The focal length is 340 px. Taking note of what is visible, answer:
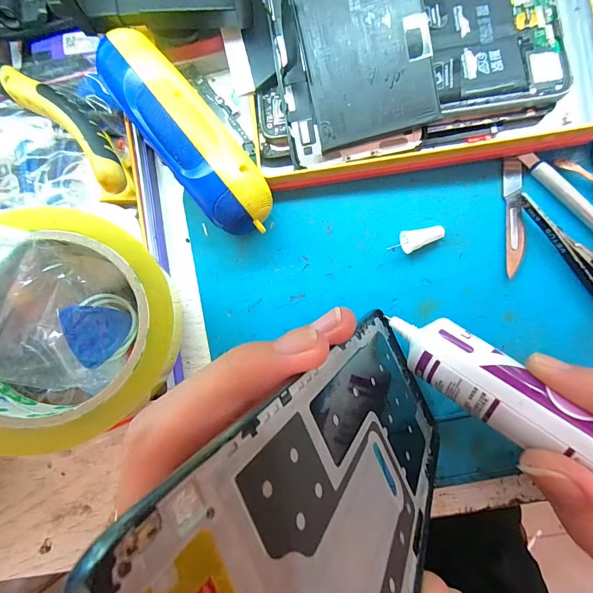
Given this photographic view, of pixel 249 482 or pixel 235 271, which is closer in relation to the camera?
pixel 249 482

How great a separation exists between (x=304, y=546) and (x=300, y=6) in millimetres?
216

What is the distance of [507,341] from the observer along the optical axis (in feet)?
0.586

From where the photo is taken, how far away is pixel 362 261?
0.620 feet

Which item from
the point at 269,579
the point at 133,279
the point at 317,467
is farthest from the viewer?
the point at 133,279

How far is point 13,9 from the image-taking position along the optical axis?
188 mm

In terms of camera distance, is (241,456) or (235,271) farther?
(235,271)

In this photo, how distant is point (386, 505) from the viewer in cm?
10.6

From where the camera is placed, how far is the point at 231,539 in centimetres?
5.8

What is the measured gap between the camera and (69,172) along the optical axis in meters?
0.185

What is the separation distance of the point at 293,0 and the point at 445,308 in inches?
6.75

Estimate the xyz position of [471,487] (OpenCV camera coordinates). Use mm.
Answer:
(89, 96, 174)

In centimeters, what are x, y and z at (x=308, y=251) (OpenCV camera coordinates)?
(0.7, -2.5, 19.3)

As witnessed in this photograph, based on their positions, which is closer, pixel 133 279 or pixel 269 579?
pixel 269 579

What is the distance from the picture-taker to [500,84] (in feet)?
0.568

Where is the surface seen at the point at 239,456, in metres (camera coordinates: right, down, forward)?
(-0.011, 0.031, 0.066)

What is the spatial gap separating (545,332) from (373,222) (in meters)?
0.105

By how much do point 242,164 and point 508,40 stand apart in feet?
0.495

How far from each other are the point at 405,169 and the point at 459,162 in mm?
29

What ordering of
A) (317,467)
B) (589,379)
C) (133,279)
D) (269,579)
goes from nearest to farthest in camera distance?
(269,579), (317,467), (589,379), (133,279)

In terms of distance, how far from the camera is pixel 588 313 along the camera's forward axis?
176mm

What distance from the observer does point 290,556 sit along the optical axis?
0.066 meters

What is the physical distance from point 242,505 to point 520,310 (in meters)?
0.175
